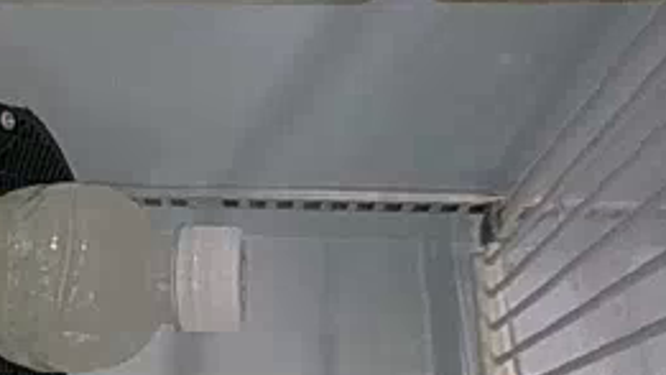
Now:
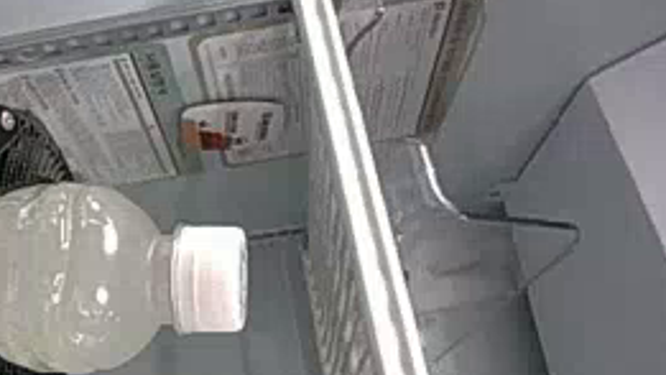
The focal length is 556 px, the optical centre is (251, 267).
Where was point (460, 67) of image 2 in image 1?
out of view
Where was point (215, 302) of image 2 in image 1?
moved
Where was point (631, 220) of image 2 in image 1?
out of view
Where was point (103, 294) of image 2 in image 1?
moved
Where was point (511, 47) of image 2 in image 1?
out of view
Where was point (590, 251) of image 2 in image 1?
out of view
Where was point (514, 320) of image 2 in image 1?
out of view
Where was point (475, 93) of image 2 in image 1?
out of view
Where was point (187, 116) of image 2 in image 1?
out of view
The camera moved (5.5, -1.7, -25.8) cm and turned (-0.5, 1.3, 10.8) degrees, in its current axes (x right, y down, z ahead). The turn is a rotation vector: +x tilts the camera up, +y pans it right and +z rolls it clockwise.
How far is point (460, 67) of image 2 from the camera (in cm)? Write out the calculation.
In image 1: out of view, so can't triangulate
Depth ≈ 35.5 cm
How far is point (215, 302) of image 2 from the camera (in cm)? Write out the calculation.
In image 1: it moved, so can't triangulate
Depth ≈ 15.0 cm
